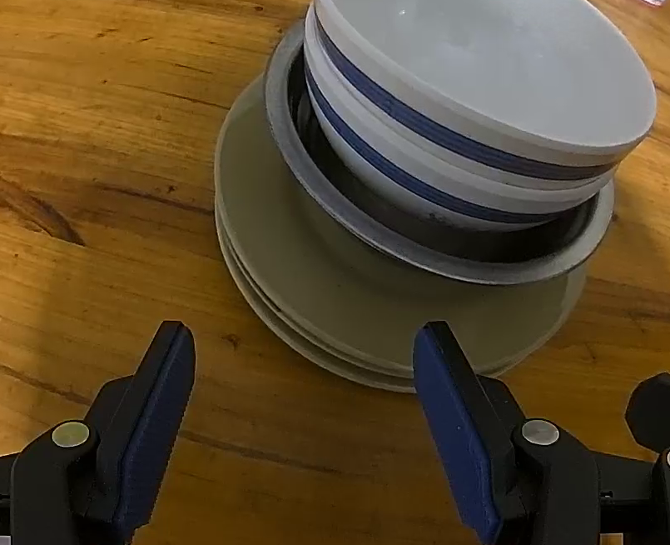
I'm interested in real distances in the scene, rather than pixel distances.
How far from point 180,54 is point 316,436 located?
0.644 ft

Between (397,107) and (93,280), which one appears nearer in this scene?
(397,107)

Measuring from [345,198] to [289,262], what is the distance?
0.033 m

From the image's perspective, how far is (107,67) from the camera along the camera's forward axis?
226 mm

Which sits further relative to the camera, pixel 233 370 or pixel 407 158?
pixel 233 370

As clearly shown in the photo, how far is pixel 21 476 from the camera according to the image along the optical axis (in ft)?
0.216

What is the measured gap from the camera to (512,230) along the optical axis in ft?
0.463

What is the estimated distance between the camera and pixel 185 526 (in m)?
0.144

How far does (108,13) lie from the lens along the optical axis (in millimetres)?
246

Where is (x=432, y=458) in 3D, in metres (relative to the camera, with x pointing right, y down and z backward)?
(0.035, 0.066, -0.171)

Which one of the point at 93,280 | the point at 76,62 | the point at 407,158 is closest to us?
the point at 407,158

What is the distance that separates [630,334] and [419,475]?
0.124 meters

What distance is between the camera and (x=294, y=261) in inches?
6.22

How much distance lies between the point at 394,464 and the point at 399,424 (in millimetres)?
15

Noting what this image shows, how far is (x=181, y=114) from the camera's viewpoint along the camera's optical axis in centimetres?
22.0

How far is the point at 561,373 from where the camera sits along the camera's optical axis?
0.197 meters

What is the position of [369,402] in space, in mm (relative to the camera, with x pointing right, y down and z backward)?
(12, 46, -177)

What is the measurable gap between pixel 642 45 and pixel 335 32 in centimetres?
40.2

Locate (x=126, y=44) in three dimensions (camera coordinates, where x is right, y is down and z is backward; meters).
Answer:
(-0.110, -0.119, -0.236)

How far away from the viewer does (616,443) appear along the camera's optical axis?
186 mm

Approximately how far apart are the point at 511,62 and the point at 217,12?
0.604ft

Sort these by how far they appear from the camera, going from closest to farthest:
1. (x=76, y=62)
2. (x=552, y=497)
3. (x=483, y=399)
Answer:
(x=552, y=497), (x=483, y=399), (x=76, y=62)

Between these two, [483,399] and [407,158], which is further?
[407,158]
